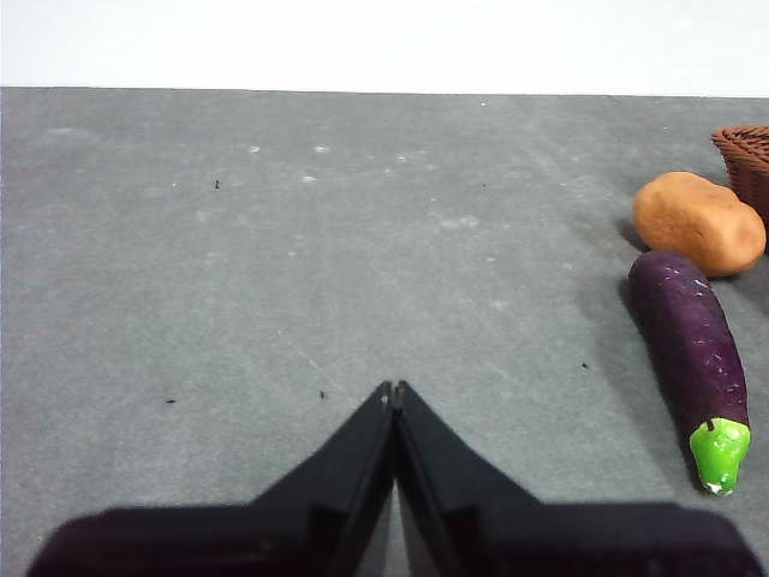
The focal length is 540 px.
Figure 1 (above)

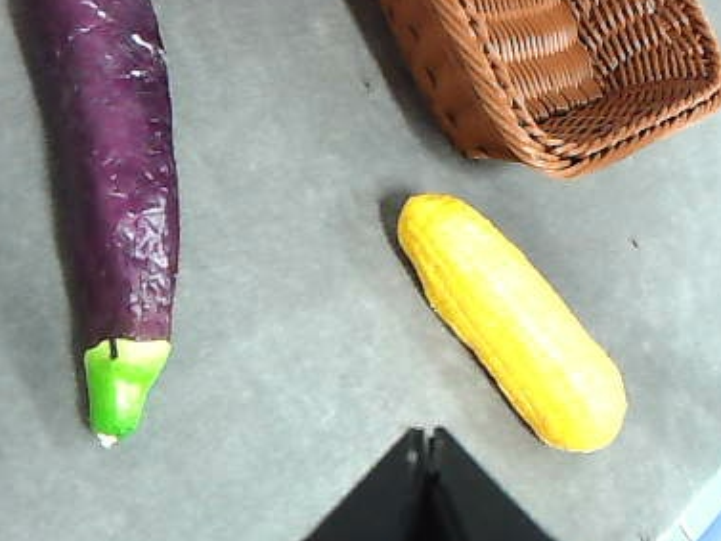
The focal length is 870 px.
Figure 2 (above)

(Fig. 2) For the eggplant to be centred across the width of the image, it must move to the right.
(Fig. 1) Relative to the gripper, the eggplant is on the right.
